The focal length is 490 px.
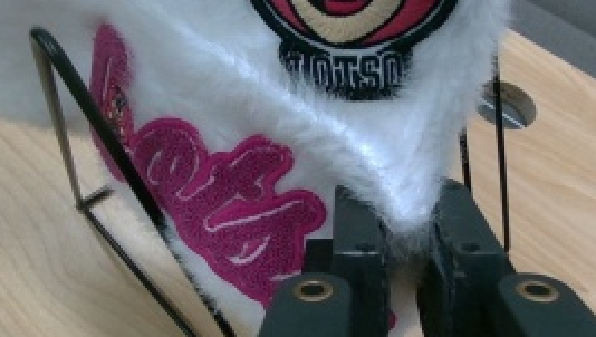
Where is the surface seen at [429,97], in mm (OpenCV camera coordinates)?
(25, -14, 91)

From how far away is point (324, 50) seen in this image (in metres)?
0.094

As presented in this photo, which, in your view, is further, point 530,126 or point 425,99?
point 530,126

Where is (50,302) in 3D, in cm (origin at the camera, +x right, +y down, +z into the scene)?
(-12.2, 6.7, 25.5)

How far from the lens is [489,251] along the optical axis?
0.074 m

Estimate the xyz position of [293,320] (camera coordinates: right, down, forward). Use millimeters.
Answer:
(0, 19, 62)

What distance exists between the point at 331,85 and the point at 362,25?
13 millimetres

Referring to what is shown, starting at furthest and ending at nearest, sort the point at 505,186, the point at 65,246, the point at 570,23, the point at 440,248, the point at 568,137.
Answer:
the point at 570,23
the point at 568,137
the point at 505,186
the point at 65,246
the point at 440,248

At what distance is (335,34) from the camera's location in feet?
0.304

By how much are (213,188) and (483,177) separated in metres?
0.247

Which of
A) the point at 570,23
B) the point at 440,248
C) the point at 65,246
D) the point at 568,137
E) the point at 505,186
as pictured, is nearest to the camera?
the point at 440,248

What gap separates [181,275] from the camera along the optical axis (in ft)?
0.865

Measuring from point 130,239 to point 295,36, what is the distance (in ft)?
0.695

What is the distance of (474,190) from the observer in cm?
30.3

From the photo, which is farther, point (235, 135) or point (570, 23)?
point (570, 23)

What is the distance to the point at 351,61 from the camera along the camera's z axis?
0.094m

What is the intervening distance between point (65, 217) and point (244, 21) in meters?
0.229

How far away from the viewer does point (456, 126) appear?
0.091m

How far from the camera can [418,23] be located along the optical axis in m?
0.089

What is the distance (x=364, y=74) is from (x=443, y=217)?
3.1 cm

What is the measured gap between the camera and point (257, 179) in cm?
10.1
